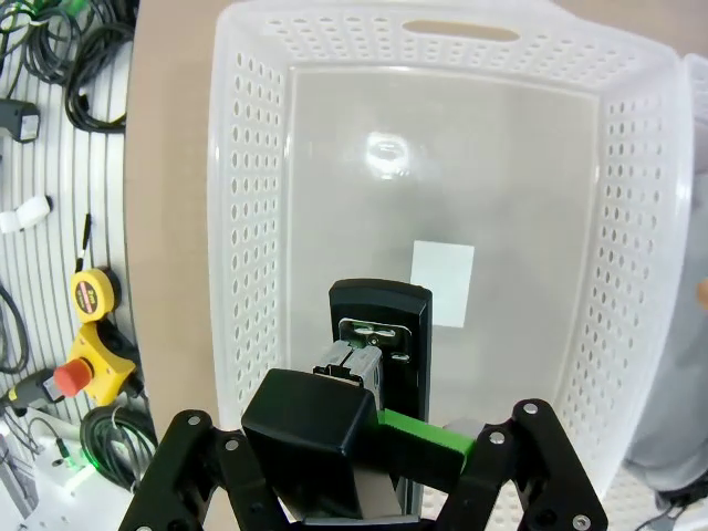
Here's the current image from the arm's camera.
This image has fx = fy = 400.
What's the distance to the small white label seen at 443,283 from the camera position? 0.233 metres.
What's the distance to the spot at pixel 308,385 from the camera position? 0.097 metres.
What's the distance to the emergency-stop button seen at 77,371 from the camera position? 0.370 metres.
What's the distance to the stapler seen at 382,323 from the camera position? 0.123 metres.
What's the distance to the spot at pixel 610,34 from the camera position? 0.127 metres.
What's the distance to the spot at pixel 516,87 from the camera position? 0.199 metres.
